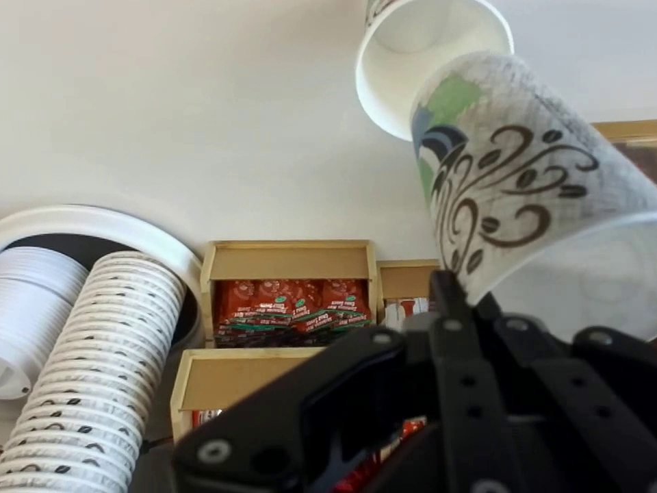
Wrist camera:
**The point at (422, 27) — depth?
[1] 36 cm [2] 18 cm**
1

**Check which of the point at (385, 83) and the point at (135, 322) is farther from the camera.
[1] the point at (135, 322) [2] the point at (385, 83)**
1

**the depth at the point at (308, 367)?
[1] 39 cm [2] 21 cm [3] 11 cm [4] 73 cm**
3

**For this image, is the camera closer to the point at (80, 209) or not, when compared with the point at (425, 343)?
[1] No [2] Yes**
1

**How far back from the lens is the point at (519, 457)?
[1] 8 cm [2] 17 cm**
1

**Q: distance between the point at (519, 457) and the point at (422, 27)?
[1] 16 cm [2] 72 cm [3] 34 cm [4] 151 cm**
3

